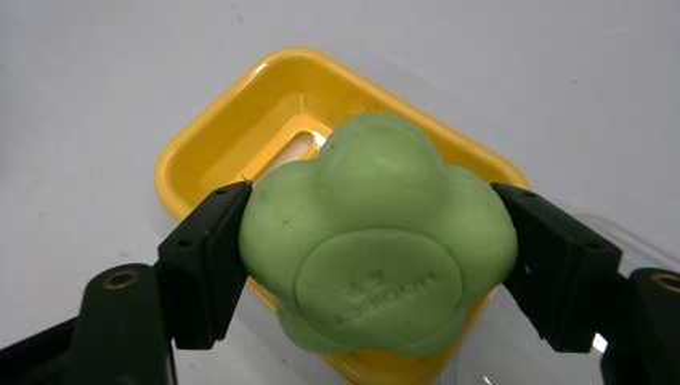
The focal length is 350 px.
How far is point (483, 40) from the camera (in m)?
0.198
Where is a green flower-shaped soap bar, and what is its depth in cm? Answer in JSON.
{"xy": [379, 241], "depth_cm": 6.6}
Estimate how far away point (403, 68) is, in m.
0.194
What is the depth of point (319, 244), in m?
0.067
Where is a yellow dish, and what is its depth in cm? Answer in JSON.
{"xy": [268, 124], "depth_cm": 16.7}
